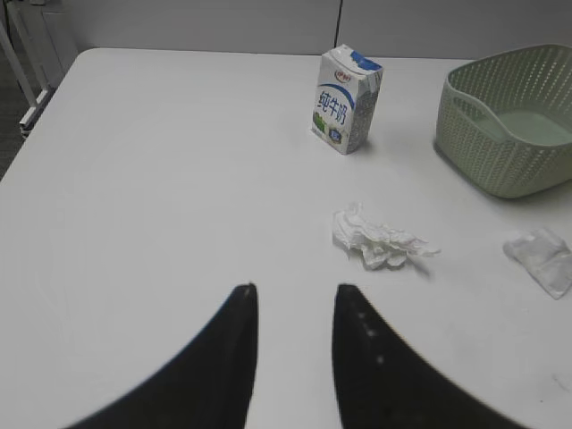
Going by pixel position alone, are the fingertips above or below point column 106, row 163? below
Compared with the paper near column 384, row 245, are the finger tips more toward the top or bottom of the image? bottom
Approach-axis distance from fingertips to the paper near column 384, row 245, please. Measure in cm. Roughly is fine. 25
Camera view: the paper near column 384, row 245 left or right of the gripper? right
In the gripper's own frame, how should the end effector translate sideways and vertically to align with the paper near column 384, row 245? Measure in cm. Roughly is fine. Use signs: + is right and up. 8, -11
